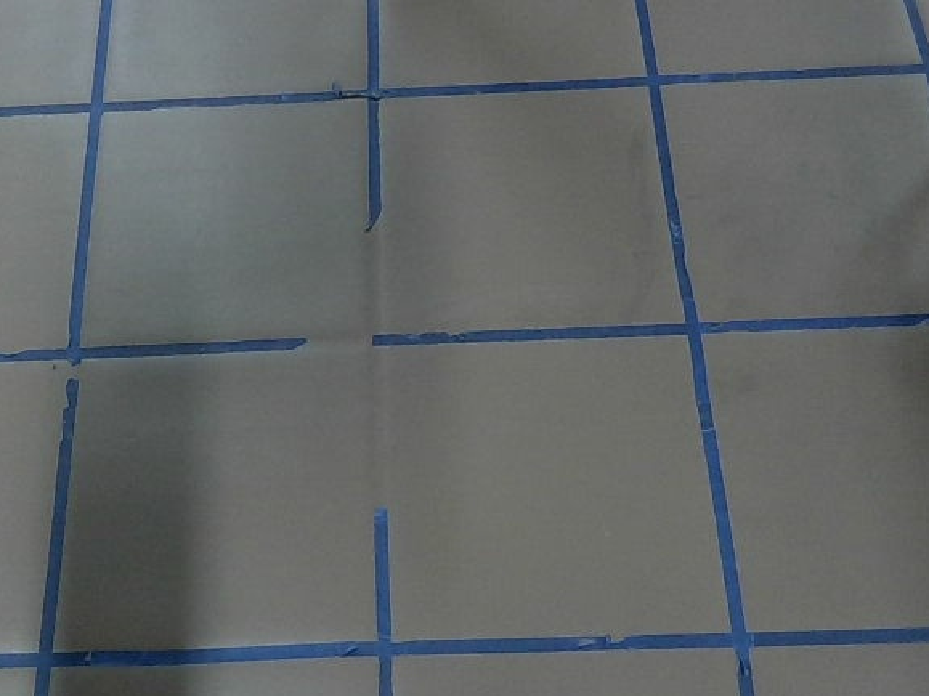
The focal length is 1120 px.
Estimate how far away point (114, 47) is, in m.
1.021
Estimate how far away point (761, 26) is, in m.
0.988
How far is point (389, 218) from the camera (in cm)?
93.0
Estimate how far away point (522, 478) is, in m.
0.831
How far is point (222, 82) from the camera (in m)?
0.995
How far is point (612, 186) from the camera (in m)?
0.933
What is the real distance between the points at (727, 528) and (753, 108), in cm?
37.2
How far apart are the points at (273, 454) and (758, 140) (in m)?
0.485
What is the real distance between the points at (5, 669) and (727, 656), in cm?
50.6
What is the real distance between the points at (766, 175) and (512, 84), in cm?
22.7
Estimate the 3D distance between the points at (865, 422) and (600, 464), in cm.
19.9
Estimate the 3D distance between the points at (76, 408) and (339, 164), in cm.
29.9
